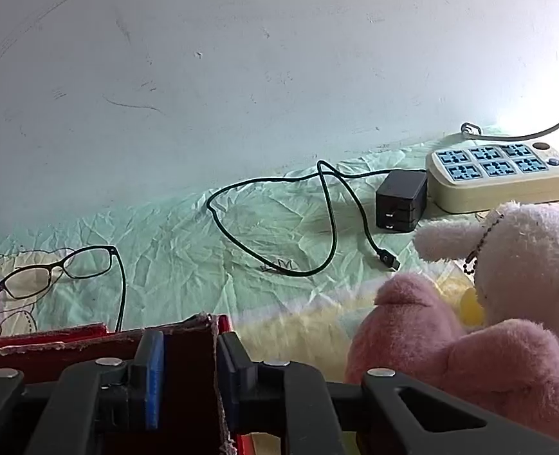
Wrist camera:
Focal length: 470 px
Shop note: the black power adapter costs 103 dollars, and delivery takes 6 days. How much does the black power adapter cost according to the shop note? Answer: 103 dollars
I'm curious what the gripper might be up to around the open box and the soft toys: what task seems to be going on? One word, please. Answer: Tidying
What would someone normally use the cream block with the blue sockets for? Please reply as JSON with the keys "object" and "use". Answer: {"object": "power strip", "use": "supplying electricity to several plugged-in devices"}
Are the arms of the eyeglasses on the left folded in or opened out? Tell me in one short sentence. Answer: At least one arm of the eyeglasses is opened out.
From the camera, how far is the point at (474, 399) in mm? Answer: 178 millimetres.
